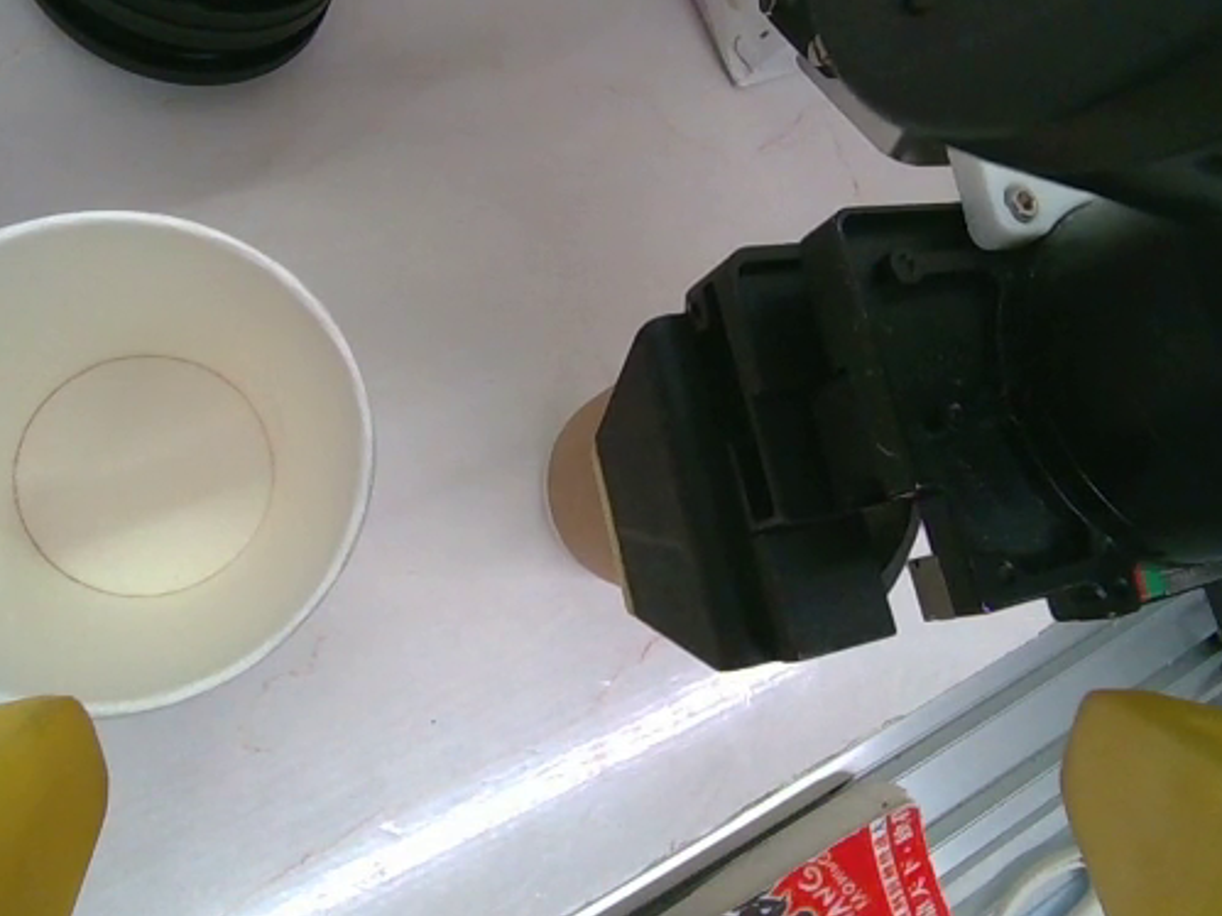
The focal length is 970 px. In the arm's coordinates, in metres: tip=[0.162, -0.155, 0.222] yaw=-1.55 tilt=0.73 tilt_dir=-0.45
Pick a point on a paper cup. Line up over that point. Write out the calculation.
Paper cup: at (99, 449)
Spot straight below the gripper: (319, 627)
Error right in the picture: about -0.061 m
Error up in the picture: about 0.048 m
Picture right, in the arm's axes = (cos(yaw), sin(yaw)) = (cos(-1.55), sin(-1.55)) = (0.021, -1.000)
Picture up, in the arm's axes = (-sin(yaw), cos(yaw)) = (1.000, 0.021)
Move = error right * picture right + error up * picture up = -0.061 * (0.021, -1.000) + 0.048 * (1.000, 0.021) = (0.047, 0.062) m
Target = tip + move = (0.162, -0.155) + (0.047, 0.062) = (0.209, -0.093) m
Length of the move = sqrt(0.047^2 + 0.062^2) = 0.078 m
Lined up to begin with (within 0.02 m)? 0.078 >= 0.02, so no
